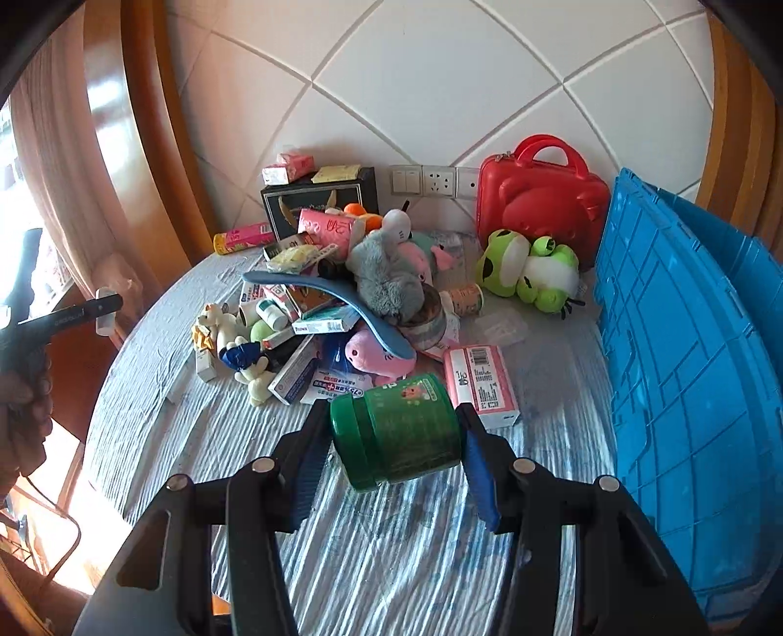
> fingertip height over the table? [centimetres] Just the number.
28
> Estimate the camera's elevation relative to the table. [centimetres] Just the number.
40
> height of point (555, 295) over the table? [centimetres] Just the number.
6
